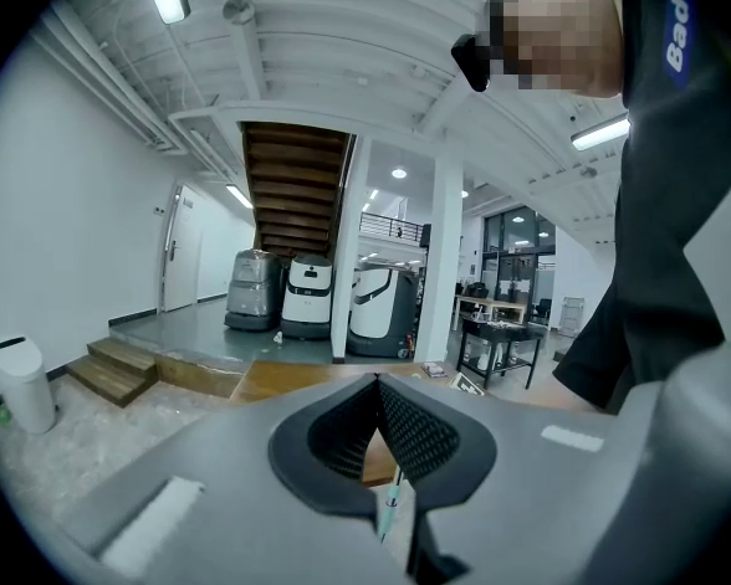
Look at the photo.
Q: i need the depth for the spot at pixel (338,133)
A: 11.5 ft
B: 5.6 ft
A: B
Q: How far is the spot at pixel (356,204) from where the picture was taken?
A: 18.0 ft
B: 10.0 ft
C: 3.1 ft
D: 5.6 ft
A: D
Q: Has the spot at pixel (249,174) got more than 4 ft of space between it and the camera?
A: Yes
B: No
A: A
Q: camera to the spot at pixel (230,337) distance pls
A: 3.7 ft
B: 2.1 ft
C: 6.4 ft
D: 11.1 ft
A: C
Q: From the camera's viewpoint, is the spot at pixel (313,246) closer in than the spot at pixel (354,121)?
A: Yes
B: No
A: B
